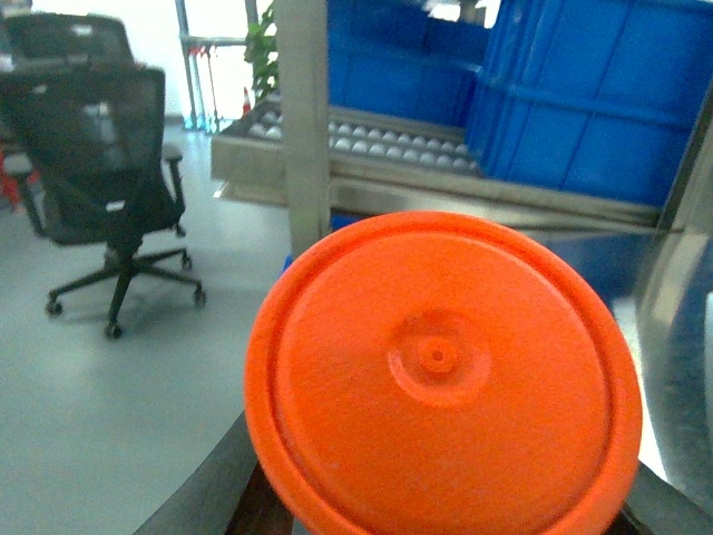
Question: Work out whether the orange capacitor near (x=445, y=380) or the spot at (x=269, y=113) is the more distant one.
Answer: spot at (x=269, y=113)

